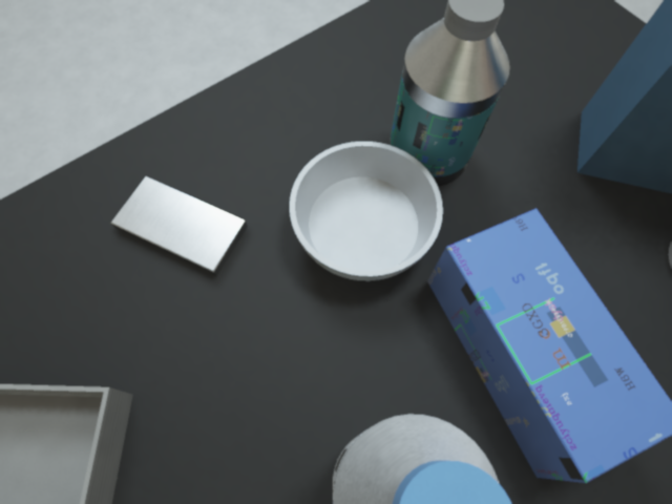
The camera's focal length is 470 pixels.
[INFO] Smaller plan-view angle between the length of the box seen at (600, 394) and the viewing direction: 25 degrees
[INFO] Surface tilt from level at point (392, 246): 0 degrees
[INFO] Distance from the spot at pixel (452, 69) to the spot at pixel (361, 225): 12 centimetres
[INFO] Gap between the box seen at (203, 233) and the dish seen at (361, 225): 4 centimetres
